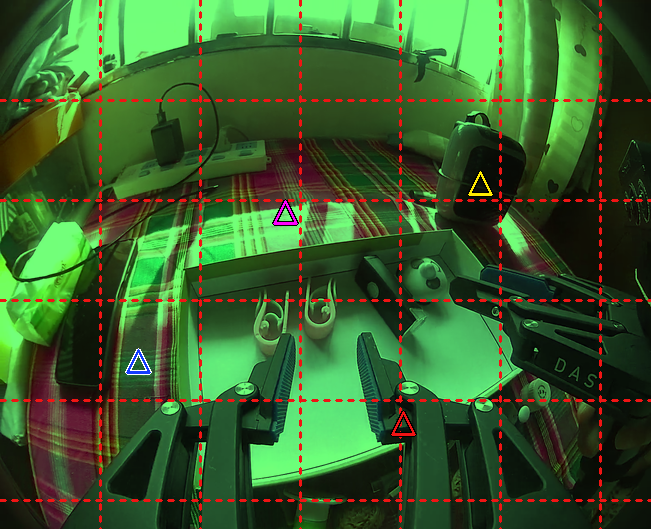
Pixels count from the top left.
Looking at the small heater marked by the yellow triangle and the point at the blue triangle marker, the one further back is the small heater marked by the yellow triangle.
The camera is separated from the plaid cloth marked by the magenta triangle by 26.8 centimeters.
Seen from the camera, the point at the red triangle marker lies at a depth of 6.6 centimeters.
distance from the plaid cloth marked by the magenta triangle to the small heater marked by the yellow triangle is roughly 23.3 centimeters
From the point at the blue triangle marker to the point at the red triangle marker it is 18.6 centimeters.
